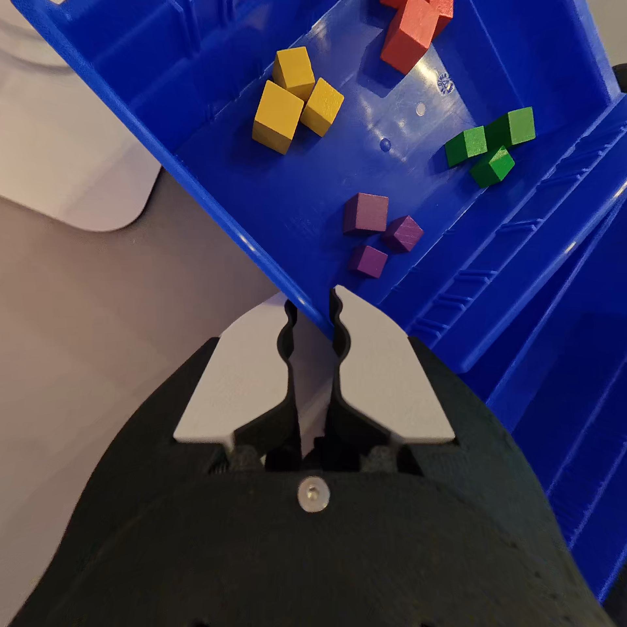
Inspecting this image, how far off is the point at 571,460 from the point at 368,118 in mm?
341

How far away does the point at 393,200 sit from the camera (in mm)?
216

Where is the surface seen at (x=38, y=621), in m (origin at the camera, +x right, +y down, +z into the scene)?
(-0.040, 0.045, 0.039)

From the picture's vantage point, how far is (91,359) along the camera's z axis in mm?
178

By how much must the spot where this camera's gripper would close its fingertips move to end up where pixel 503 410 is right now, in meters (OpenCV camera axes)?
(0.202, 0.114, 0.139)

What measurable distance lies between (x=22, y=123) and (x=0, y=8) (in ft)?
0.165

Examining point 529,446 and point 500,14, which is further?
point 529,446

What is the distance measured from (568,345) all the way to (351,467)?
273 millimetres

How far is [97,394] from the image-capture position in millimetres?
182

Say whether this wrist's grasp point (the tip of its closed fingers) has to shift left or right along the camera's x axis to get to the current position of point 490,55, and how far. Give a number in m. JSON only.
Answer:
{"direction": "right", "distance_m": 0.143}

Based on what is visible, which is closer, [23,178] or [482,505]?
[482,505]

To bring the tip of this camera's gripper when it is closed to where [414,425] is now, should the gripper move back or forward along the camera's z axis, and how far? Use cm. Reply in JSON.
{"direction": "back", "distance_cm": 7.8}

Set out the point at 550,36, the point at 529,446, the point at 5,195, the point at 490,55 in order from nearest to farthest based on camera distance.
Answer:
1. the point at 5,195
2. the point at 550,36
3. the point at 490,55
4. the point at 529,446

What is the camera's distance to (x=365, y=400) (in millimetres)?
71

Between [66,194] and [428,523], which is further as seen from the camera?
[66,194]

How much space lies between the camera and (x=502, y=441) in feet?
0.203

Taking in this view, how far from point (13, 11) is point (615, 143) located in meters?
0.356

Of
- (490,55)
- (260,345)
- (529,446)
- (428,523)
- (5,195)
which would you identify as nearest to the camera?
(428,523)

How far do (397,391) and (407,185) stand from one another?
7.85 inches

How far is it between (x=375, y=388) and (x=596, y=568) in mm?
276

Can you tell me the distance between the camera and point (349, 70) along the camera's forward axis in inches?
7.57

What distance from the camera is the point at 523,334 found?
6.98 inches

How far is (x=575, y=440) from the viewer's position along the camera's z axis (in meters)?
0.241

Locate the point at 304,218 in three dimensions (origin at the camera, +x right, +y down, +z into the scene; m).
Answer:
(-0.007, -0.071, 0.198)

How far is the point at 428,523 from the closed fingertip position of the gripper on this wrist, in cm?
11.0

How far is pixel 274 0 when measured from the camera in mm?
141

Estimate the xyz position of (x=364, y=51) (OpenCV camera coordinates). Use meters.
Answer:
(0.037, -0.193, 0.193)
